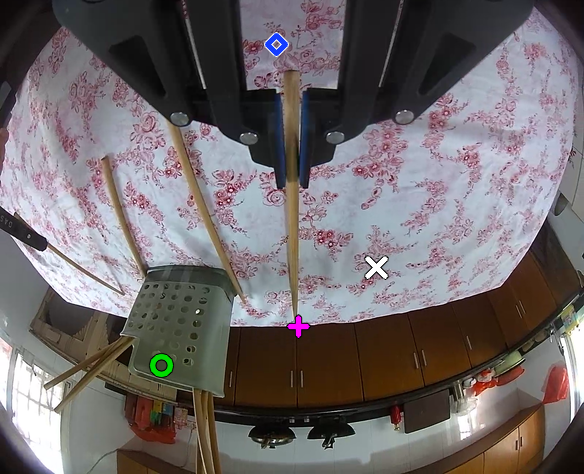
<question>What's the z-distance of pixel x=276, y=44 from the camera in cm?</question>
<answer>10.7 cm</answer>
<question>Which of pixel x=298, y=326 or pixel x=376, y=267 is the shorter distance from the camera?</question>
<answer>Pixel x=376, y=267</answer>
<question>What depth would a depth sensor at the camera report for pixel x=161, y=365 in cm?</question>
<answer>16.4 cm</answer>
